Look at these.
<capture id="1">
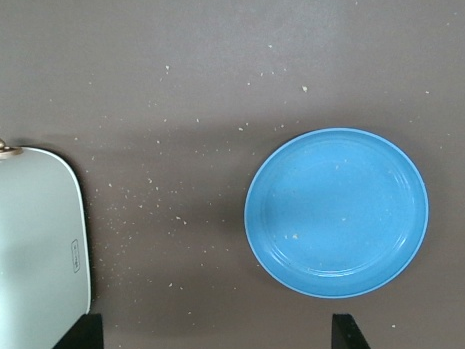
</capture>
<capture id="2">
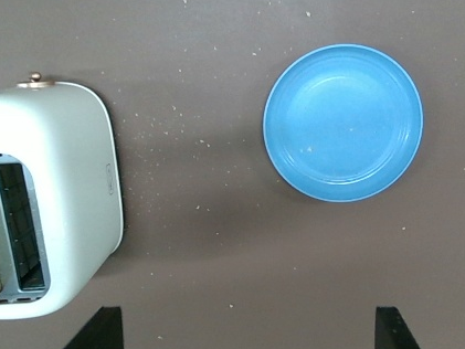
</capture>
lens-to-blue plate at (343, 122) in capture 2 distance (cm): 53
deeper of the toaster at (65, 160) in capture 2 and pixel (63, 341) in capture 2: pixel (63, 341) in capture 2
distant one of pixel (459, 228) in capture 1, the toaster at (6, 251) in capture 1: pixel (459, 228) in capture 1
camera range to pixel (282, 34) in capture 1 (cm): 40
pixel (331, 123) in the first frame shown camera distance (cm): 42
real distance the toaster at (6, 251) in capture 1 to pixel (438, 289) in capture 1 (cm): 46
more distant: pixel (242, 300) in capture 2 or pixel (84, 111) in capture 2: pixel (242, 300) in capture 2
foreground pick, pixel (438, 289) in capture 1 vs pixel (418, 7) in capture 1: pixel (418, 7) in capture 1
